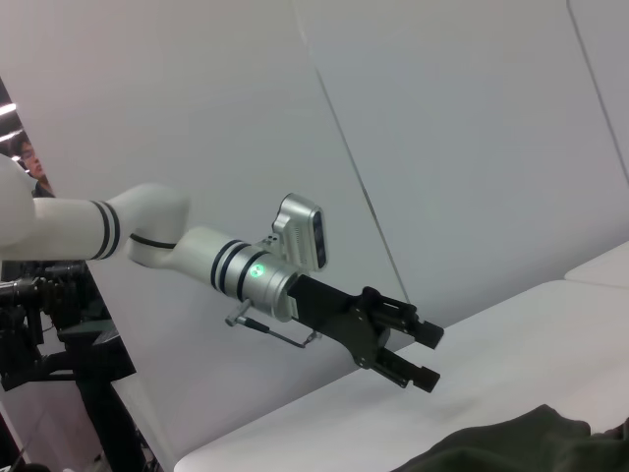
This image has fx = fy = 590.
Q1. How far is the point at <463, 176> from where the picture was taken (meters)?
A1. 0.916

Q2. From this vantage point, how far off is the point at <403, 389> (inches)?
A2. 27.4

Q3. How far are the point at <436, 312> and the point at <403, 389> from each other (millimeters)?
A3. 251

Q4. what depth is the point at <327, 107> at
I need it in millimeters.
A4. 882

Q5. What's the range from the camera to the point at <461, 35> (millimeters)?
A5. 899

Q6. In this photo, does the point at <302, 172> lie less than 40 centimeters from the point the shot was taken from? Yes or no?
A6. no

